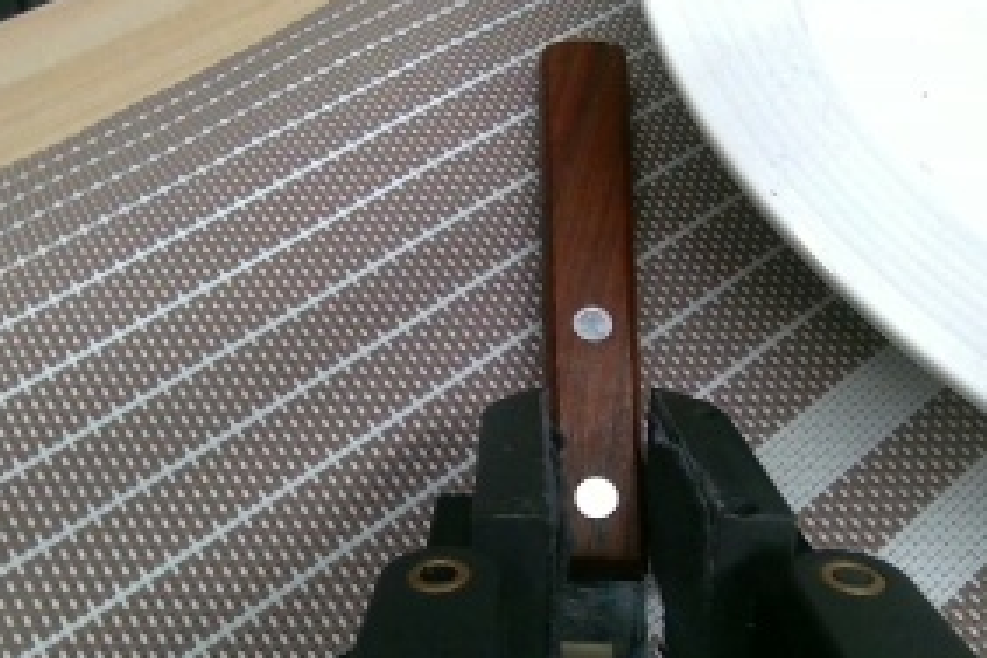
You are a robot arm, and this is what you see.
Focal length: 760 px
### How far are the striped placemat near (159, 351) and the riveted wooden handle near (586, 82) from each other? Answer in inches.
~3.2 in

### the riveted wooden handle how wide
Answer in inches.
Around 0.5 in, I'd say.

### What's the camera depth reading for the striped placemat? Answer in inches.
Depth: 4.7 in.

